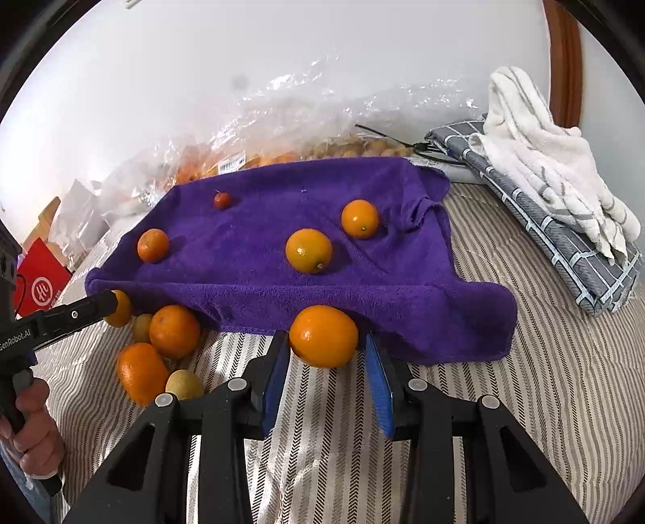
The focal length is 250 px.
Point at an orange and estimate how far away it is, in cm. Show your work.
Pixel: (323, 337)
Edges: (292, 324), (354, 349)
Span in the image = √((354 − 292)² + (349 − 324)²) = 67 px
True span ≈ 3.1 cm
Depth = focal length × true span ÷ span in the image = 250 × 3.1 ÷ 67 = 11.6 cm
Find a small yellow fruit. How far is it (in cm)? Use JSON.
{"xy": [184, 384], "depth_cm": 11.8}
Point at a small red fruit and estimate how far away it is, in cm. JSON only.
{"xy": [222, 199], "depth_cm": 28.1}
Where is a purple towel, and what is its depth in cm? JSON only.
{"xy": [227, 268], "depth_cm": 20.6}
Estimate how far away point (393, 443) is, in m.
0.100
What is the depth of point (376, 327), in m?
0.130
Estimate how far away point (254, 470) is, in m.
0.096
